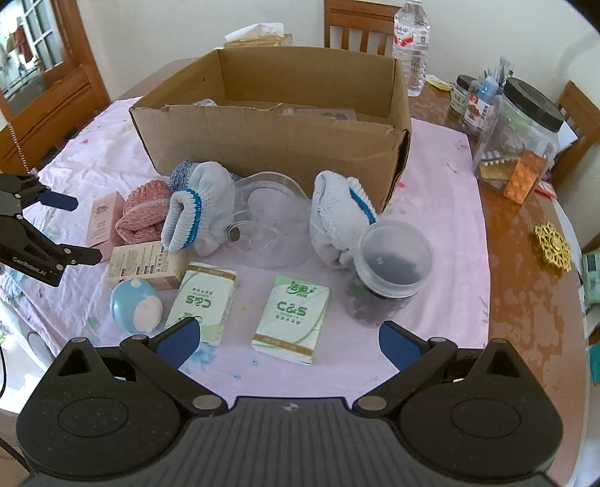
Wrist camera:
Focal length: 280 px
As seen in the photo, which lies farther from the camera: the spot at column 444, row 75 or the spot at column 524, row 275?
It would be the spot at column 444, row 75.
Find the distance between the spot at column 177, row 269 and the camera.
Approximately 23.2 cm.
Is the spot at column 177, row 160 or the spot at column 346, row 240 the nearer one?
I'd say the spot at column 346, row 240.
Tell me which of the spot at column 510, row 357 and the spot at column 338, row 37 is more distant from the lens.
The spot at column 338, row 37 sits farther back.
